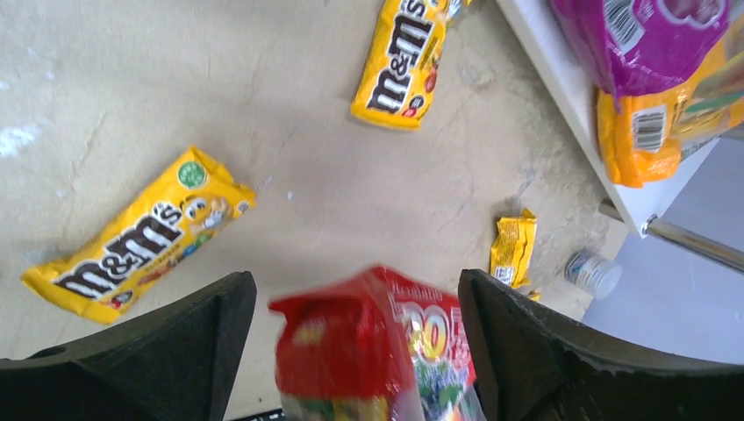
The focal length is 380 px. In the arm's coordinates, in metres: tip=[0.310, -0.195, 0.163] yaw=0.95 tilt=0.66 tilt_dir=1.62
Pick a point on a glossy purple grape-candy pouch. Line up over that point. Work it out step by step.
Glossy purple grape-candy pouch: pixel (641, 41)
Where the gripper would land: (254, 170)
Error right in the picture ~ 0.217 m
Error up in the picture ~ 0.085 m
Picture right, in the arm's axes = (cos(yaw), sin(yaw)) = (cos(0.95), sin(0.95)) = (0.582, 0.813)
Picture up, in the arm's axes = (-sin(yaw), cos(yaw)) = (-0.813, 0.582)
Move = error right * picture right + error up * picture up = 0.217 * (0.582, 0.813) + 0.085 * (-0.813, 0.582) = (0.057, 0.226) m
Target = tip + move = (0.310, -0.195) + (0.057, 0.226) = (0.367, 0.031) m
Length of the move = sqrt(0.057**2 + 0.226**2) = 0.233 m
Lined up before moving (within 0.02 m)? 0.233 >= 0.02, so no
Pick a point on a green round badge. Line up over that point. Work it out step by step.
Green round badge: pixel (192, 174)
Where the gripper would land: (254, 170)
Error right in the picture ~ -0.042 m
Error up in the picture ~ 0.012 m
Picture right, in the arm's axes = (cos(yaw), sin(yaw)) = (cos(0.95), sin(0.95)) = (0.582, 0.813)
Picture up, in the arm's axes = (-sin(yaw), cos(yaw)) = (-0.813, 0.582)
Move = error right * picture right + error up * picture up = -0.042 * (0.582, 0.813) + 0.012 * (-0.813, 0.582) = (-0.034, -0.027) m
Target = tip + move = (0.310, -0.195) + (-0.034, -0.027) = (0.276, -0.222) m
Length of the move = sqrt((-0.034)**2 + (-0.027)**2) = 0.043 m
Lined up before moving (within 0.02 m)? 0.043 >= 0.02, so no
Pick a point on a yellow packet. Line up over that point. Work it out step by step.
Yellow packet: pixel (94, 282)
Where the gripper would land: (254, 170)
Error right in the picture ~ -0.104 m
Error up in the picture ~ -0.044 m
Picture right, in the arm's axes = (cos(yaw), sin(yaw)) = (cos(0.95), sin(0.95)) = (0.582, 0.813)
Picture up, in the arm's axes = (-sin(yaw), cos(yaw)) = (-0.813, 0.582)
Move = error right * picture right + error up * picture up = -0.104 * (0.582, 0.813) + (-0.044) * (-0.813, 0.582) = (-0.025, -0.110) m
Target = tip + move = (0.310, -0.195) + (-0.025, -0.110) = (0.285, -0.305) m
Length of the move = sqrt((-0.025)**2 + (-0.110)**2) = 0.113 m
Lined up before moving (within 0.02 m)? 0.113 >= 0.02, so no
